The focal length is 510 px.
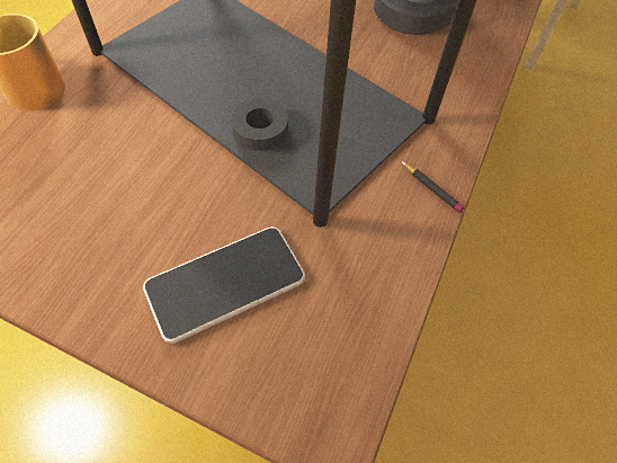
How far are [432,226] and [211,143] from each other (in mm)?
270

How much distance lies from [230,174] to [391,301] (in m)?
0.228

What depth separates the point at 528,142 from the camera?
57.02 inches

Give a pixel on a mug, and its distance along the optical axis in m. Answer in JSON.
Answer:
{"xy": [19, 68], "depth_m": 0.563}

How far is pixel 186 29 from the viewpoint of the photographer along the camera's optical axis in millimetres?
695

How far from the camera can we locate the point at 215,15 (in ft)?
2.339

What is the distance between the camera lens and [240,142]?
1.920ft

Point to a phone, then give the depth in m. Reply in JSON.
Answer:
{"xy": [222, 284], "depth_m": 0.492}

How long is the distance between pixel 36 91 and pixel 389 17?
1.526 ft

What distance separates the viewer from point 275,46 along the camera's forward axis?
2.237 ft

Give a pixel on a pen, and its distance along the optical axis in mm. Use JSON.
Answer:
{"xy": [435, 188], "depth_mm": 563}

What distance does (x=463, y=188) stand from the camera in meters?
0.575

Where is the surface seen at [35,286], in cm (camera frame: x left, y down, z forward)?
(26.9, 5.4, 49.2)

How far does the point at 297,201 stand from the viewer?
551 millimetres

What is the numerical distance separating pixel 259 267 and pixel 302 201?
9.3 centimetres

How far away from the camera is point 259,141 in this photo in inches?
22.51

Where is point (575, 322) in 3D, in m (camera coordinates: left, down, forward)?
(-0.599, 0.204, 1.168)
